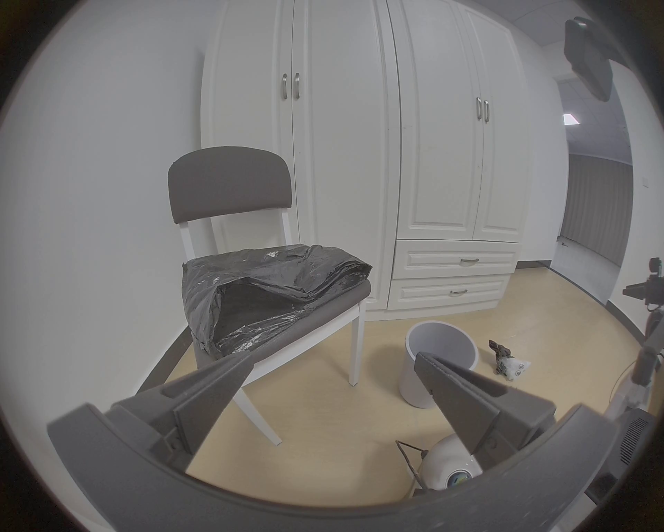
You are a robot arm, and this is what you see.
Which has the larger distance to the camera, point column 451, row 254 or point column 278, row 423?
point column 451, row 254
Quick one: depth of point column 448, row 236?
710 millimeters
Work out how far point column 334, row 393 is from the camera's viewpoint.
564 millimeters
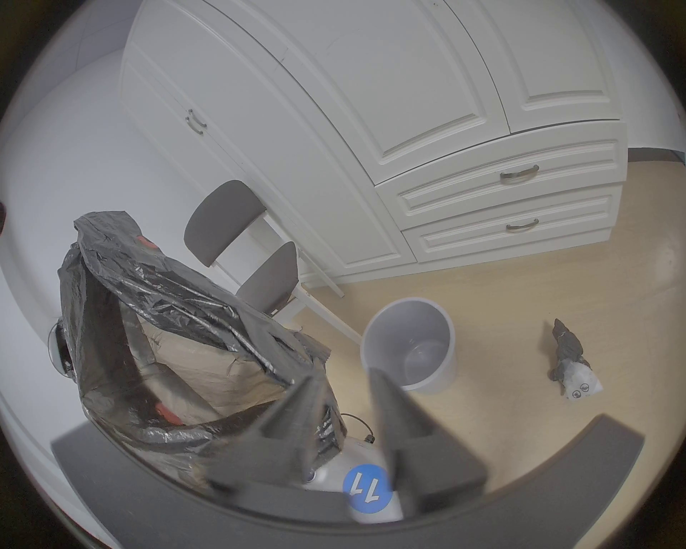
Which has the larger distance to the camera, point column 276, row 203 or point column 375, row 272?
point column 375, row 272
Quick one: depth of point column 483, row 236?
524 millimeters
Work out how far point column 418, row 301 is from the camera's viewpoint.
441 millimeters
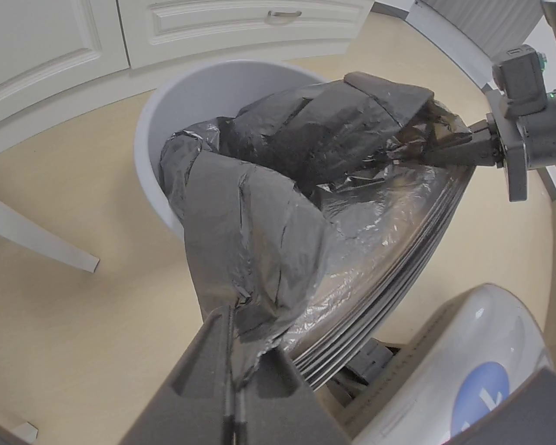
Which has the larger distance to the camera, point column 191, row 89 or point column 273, row 92?
point column 273, row 92
Quick one: depth of point column 88, row 130?
351 millimeters
Work out how far point column 176, row 128 is from the camera's viewpoint.
196 millimeters
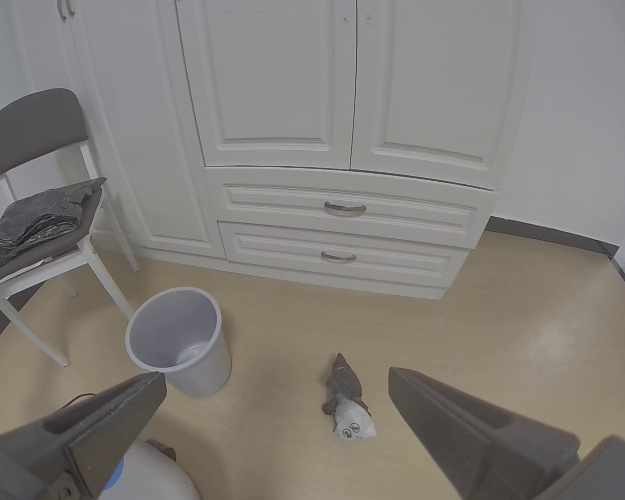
Which has the larger distance to the camera, point column 188, row 357 or point column 427, row 305?
point column 427, row 305
Quick one: depth of point column 364, row 259?
768 millimeters
Work out how far point column 86, row 371 is from the camera's viewpoint.
524 millimeters
